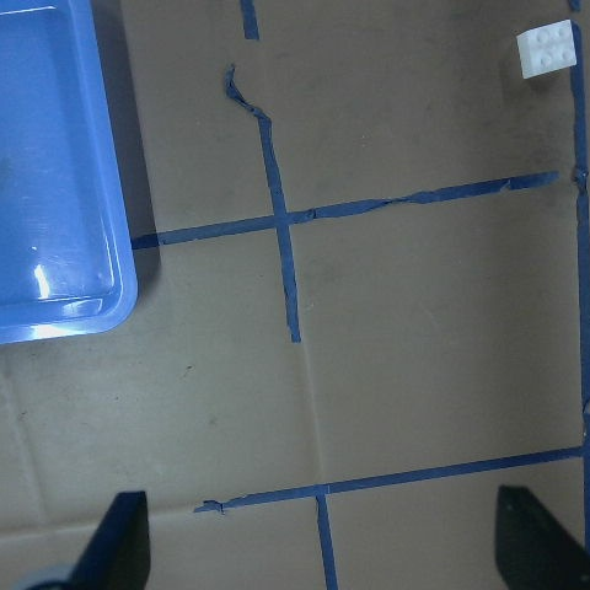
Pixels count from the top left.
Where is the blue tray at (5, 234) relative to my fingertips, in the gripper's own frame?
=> left by 22.7 cm, up by 7.3 cm, forward by 30.0 cm
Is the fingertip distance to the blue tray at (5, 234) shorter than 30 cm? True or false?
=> false
